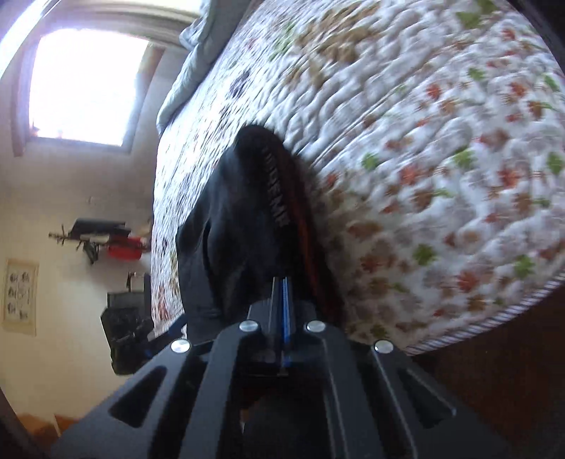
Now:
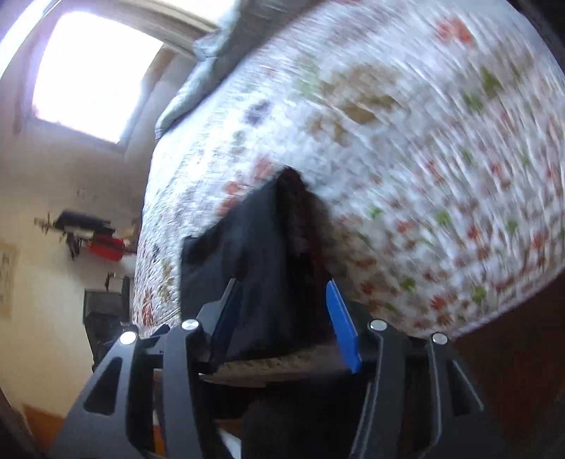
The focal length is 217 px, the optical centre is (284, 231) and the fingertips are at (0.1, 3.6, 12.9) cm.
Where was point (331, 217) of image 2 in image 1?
[319, 177]
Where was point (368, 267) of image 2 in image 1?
[369, 236]
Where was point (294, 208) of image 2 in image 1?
[273, 173]
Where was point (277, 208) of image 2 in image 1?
[252, 175]
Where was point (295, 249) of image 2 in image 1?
[278, 222]
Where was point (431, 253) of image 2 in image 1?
[452, 208]
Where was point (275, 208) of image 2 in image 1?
[248, 176]
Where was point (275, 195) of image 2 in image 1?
[249, 161]
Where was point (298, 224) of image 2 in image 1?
[279, 191]
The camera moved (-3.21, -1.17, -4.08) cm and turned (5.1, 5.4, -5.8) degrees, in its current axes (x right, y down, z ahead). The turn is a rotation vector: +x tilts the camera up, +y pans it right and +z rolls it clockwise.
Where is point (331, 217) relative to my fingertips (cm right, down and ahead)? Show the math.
Match in image 1: (319, 177)
Lens distortion: small
Corrected for the turn = (319, 177) rotated by (-5.1, -5.4, 5.8) degrees = (302, 200)
Shift in x = 302 - 331 = -29 px
Pixels from centre = 302 - 284 = 18 px
Depth = (focal length · move right - pixels from centre · move ahead) / shift = (217 · (-3.21) - 18 · (-4.08)) / (-29) = (-696.57 - (-73.44)) / (-29) = -623.13 / (-29) = 21.5 cm
Right of the camera ≈ 4.8 cm
Down from the camera ≈ -1.5 cm
From the fingertips = (right, down, depth) - fingertips = (4.8, -1.5, 21.5) - (0.1, 3.6, 12.9) = (4.7, -5.1, 8.6) cm
If I closed now, would that point be between the fingertips? no
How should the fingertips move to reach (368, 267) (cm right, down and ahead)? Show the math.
Match in image 1: (369, 236)
Lens distortion: too large to triangulate
Estimated depth ≈ 17.2 cm
Right of the camera ≈ 7.2 cm
Down from the camera ≈ 3.0 cm
From the fingertips = (right, down, depth) - fingertips = (7.2, 3.0, 17.2) - (0.1, 3.6, 12.9) = (7.1, -0.6, 4.3) cm
If I closed now, would that point be between the fingertips? no
